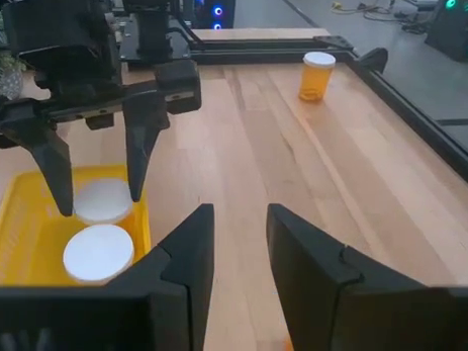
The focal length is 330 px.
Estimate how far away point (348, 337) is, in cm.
5.7
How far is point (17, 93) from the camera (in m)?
0.47
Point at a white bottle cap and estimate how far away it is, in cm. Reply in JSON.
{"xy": [317, 59], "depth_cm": 48.1}
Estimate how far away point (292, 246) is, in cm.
8.1
